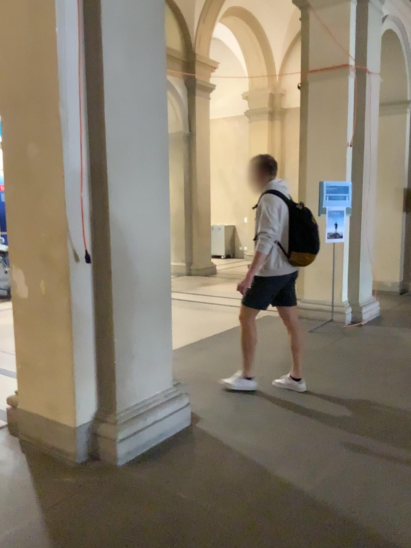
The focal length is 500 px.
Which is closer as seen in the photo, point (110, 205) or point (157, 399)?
point (110, 205)

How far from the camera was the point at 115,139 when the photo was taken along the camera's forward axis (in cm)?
289

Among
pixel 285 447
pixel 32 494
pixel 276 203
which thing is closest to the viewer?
pixel 32 494

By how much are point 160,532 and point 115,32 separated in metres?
2.62

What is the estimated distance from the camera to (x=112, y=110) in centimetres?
286

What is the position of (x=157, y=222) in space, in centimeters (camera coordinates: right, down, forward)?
(-31, -33, 325)

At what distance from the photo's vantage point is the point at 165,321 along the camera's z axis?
3.39m

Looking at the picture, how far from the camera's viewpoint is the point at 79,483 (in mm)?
2780

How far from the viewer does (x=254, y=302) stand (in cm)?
393

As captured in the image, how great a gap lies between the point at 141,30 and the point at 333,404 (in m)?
2.92

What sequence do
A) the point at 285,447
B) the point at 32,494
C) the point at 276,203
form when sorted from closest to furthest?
1. the point at 32,494
2. the point at 285,447
3. the point at 276,203

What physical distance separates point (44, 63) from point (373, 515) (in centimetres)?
297

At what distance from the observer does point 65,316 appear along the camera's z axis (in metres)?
2.95

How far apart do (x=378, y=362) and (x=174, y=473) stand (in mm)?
2618

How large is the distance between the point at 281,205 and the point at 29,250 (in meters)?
1.87

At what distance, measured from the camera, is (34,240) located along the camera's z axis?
3016 millimetres

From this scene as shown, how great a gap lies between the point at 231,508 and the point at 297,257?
6.45ft

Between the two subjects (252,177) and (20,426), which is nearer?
(20,426)

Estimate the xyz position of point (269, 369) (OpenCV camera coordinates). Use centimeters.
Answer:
(58, 86, 455)

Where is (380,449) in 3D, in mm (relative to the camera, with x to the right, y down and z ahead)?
(1090, 1093, 3103)

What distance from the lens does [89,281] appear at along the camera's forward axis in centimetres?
295

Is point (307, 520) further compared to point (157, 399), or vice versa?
point (157, 399)

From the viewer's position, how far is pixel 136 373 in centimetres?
321
